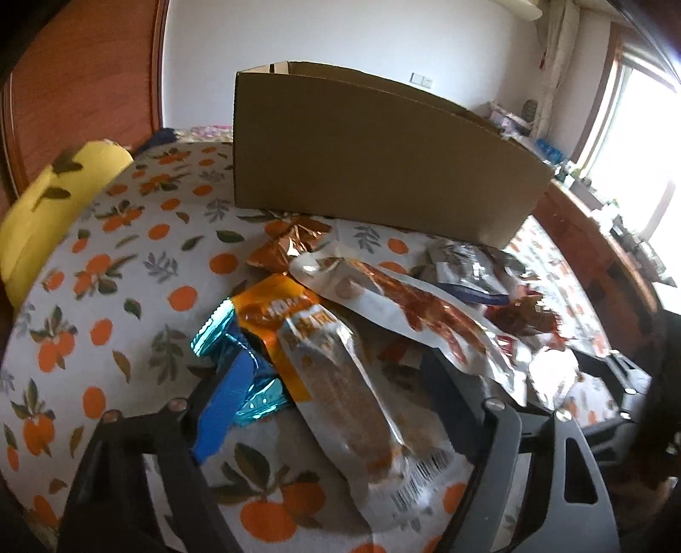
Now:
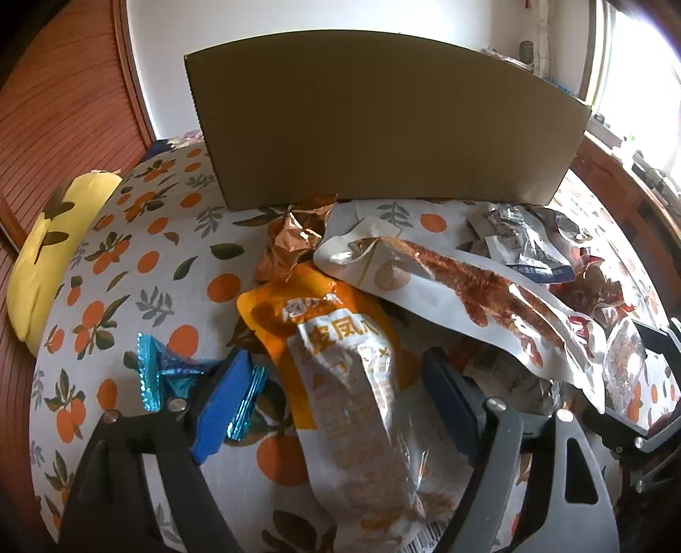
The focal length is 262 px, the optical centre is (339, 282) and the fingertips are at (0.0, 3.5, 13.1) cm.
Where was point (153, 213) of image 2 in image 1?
[167, 193]
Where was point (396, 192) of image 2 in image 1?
[374, 218]
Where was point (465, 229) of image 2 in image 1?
[422, 255]
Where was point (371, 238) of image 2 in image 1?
[335, 257]
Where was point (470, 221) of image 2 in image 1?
[428, 250]
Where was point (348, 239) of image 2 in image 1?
[317, 256]
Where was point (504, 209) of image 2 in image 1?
[459, 245]
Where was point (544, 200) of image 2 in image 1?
[499, 244]
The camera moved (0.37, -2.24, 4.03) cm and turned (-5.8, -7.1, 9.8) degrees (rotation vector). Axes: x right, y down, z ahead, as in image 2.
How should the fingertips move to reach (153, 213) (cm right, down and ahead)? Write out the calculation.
Match in image 1: (167, 193)
Lens distortion: large, but it mostly cancels out here
Corrected for the turn = (167, 193) rotated by (5.8, 7.1, -9.8) degrees = (191, 197)
Disparity in x = 191 − 153 = 38 px
Pixels from centre = 191 − 339 = -148 px
Depth = (focal length × move right − pixels from centre × move ahead) / disparity = (262 × 0.37 − (-148) × 4.03) / 38 = (96.94 − (-596.44)) / 38 = 693.38 / 38 = 18.2 cm
Right of the camera ≈ -16.3 cm
Down from the camera ≈ -6.0 cm
Offset = (right, down, depth) − fingertips = (-16.3, -6.0, 18.2) − (0.0, 3.5, 13.1) = (-16.3, -9.5, 5.1) cm
Is that point where the fingertips would close? no
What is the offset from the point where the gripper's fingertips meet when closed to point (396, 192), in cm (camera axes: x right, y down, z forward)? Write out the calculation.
Match in image 1: (374, 218)
Lens distortion: too large to triangulate
Estimated depth ≈ 18.4 cm
Right of the camera ≈ 4.3 cm
Down from the camera ≈ -6.7 cm
Offset = (right, down, depth) − fingertips = (4.3, -6.7, 18.4) − (0.0, 3.5, 13.1) = (4.3, -10.2, 5.3) cm
Is that point where the fingertips would close? no
